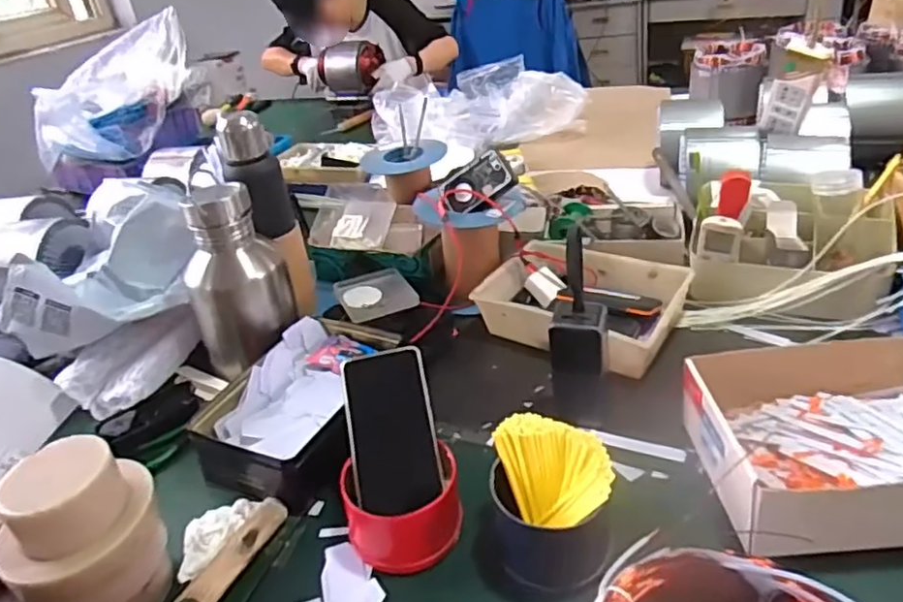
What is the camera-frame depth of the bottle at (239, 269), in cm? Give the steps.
Opposite edges: (192, 188), (250, 367)
Physical size across the line of sight ≈ 23.3 cm
Size in pixels = sqrt((250 - 192)^2 + (367 - 188)^2) = 188 px
Focal length ≈ 640 px
Depth = focal length * physical size / size in pixels = 640 * 23.3 / 188 = 79.3 cm
